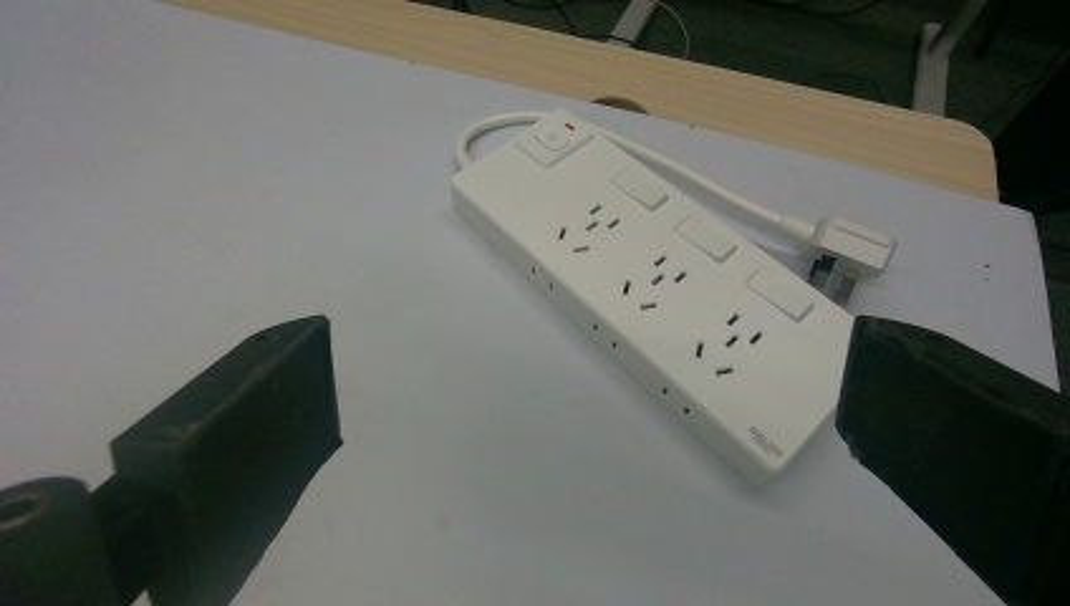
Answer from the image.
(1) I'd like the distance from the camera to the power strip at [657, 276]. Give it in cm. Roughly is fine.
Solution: 26 centimetres or so.
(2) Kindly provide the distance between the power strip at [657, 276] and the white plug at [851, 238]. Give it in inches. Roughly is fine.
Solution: Around 4 inches.
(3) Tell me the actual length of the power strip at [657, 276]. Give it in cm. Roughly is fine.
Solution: 21 centimetres end to end.
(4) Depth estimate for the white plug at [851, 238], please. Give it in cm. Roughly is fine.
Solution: Around 26 centimetres.
